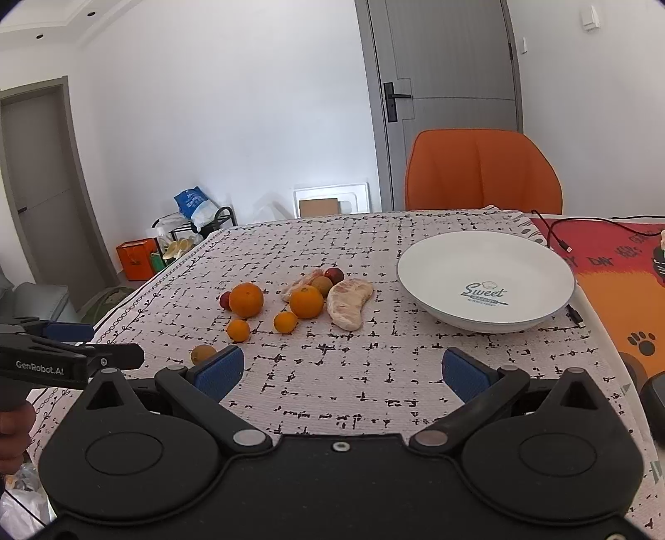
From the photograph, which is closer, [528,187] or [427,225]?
[427,225]

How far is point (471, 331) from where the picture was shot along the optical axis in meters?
0.285

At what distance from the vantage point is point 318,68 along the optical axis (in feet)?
4.919

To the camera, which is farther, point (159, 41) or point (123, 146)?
point (123, 146)

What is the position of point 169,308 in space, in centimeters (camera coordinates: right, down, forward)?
(-25.0, 4.9, 39.9)

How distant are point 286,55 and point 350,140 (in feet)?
2.201

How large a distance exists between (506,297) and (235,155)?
1933mm

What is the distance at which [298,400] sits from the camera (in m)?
0.240

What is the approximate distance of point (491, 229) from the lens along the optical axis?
483 millimetres

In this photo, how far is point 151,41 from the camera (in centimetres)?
144.4

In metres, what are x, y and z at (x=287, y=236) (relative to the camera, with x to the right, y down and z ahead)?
(-0.103, -0.073, 0.587)

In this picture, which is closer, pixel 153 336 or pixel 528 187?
pixel 153 336

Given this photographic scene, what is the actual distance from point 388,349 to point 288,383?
9.7cm

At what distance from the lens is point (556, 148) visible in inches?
42.99

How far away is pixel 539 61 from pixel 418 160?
107.6cm

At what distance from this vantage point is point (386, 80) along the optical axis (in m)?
1.473

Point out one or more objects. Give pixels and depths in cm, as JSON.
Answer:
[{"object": "plate", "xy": [486, 249], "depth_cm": 38.1}]

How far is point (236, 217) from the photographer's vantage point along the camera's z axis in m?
2.055
